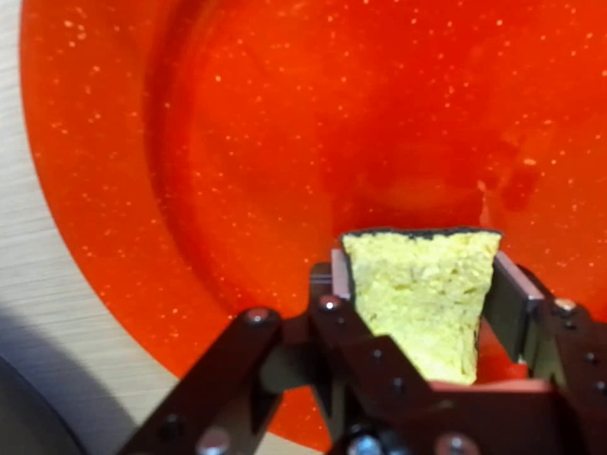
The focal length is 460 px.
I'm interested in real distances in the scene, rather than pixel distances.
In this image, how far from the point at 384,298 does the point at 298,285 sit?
4.9 cm

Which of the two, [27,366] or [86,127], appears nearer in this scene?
[86,127]

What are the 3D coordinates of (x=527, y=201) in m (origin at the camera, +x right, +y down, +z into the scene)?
(0.077, -0.009, 0.156)

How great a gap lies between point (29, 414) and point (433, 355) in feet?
0.631

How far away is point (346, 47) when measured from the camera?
0.465 feet

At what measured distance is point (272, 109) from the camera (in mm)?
155

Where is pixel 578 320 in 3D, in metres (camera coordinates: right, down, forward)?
(0.071, 0.024, 0.117)

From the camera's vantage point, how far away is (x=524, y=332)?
0.132m

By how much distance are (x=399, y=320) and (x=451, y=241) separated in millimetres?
31

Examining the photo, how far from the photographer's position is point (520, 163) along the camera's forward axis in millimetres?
150

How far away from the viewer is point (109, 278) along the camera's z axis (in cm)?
18.4

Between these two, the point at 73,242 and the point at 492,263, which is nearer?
the point at 492,263

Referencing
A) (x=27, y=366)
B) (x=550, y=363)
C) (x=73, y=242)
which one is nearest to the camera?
(x=550, y=363)

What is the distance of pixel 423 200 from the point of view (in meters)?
0.163

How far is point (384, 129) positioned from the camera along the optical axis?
0.153 m

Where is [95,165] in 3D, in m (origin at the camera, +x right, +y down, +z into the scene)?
(-0.070, -0.021, 0.162)

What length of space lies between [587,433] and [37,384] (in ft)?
0.878

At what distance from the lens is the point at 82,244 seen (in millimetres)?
178

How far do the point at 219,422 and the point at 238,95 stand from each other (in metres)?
0.105

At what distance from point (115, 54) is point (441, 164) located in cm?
10.9

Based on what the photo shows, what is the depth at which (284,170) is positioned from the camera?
0.165m

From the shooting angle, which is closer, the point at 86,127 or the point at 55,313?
the point at 86,127

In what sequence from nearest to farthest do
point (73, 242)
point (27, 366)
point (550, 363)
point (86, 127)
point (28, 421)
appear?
point (550, 363)
point (86, 127)
point (73, 242)
point (28, 421)
point (27, 366)
